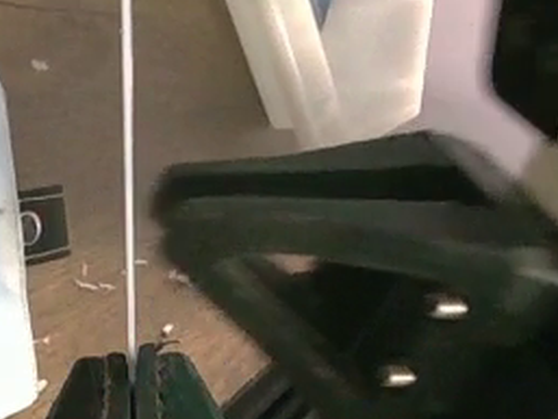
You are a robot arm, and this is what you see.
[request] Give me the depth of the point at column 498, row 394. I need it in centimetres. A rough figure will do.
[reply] Approximately 21 centimetres.
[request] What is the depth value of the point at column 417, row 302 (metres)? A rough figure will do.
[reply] Approximately 0.21 metres.
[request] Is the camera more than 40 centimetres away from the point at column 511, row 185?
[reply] Nope.
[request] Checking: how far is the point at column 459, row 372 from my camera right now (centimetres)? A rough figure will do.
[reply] Approximately 21 centimetres.
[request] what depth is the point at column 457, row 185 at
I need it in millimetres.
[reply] Approximately 234 millimetres.
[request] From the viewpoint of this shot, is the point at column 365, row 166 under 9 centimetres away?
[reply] Nope.
